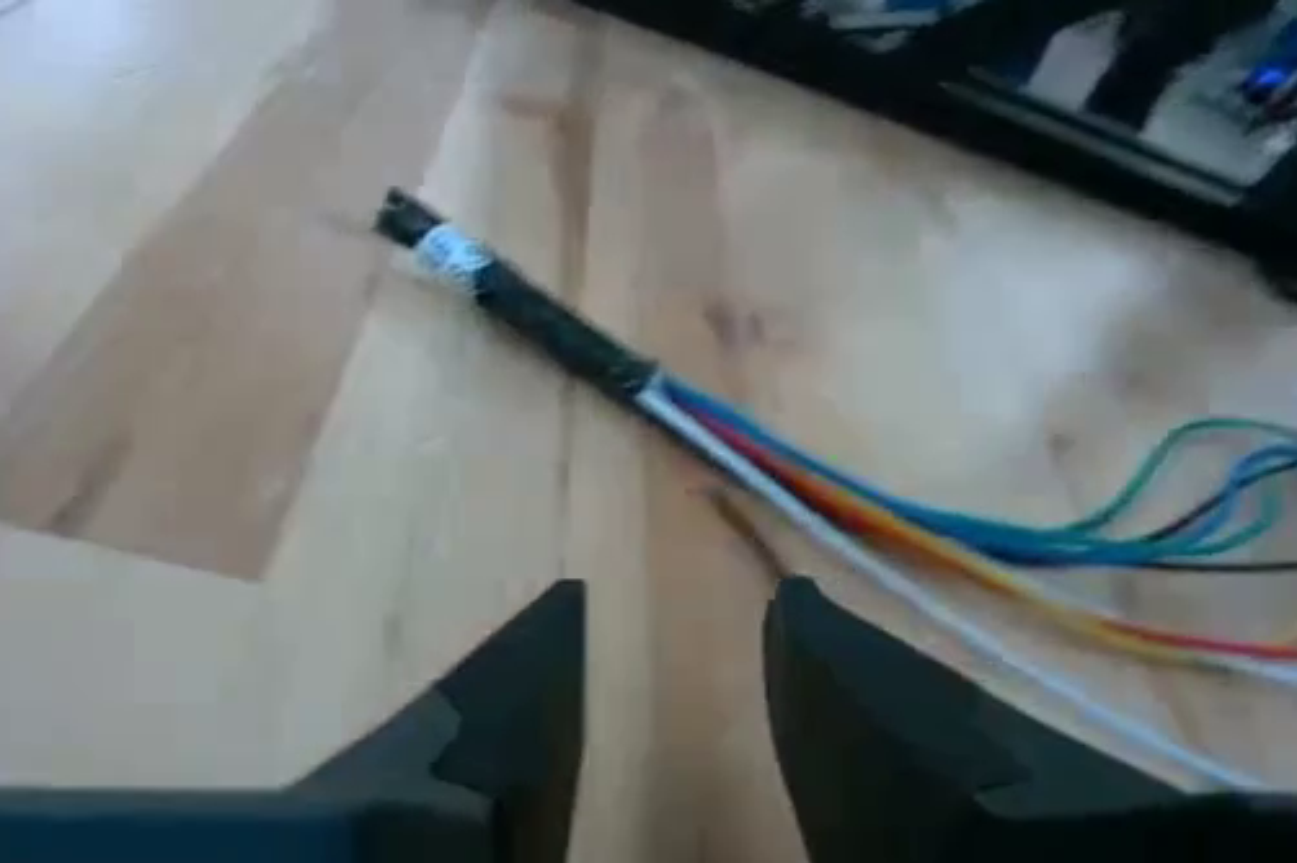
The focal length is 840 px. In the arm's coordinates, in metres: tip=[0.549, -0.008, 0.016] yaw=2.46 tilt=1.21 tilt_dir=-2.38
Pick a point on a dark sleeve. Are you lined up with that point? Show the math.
Dark sleeve: at (536, 308)
Where the gripper would land if lowered straight down: (608, 724)
Gap right in the image ≈ -0.019 m
Gap up in the image ≈ 0.090 m
Image right, in the arm's axes = (cos(yaw), sin(yaw)) = (cos(2.46), sin(2.46)) = (-0.777, 0.630)
Image up, in the arm's axes = (-sin(yaw), cos(yaw)) = (-0.630, -0.777)
Move = gap right × image right + gap up × image up = -0.019 × (-0.777, 0.630) + 0.090 × (-0.630, -0.777) = (-0.042, -0.082) m
Target = tip + move = (0.549, -0.008) + (-0.042, -0.082) = (0.507, -0.090) m
Distance to move = √((-0.042)² + (-0.082)²) = 0.092 m
Lined up (within 0.02 m)? 0.092 ≥ 0.02, so no
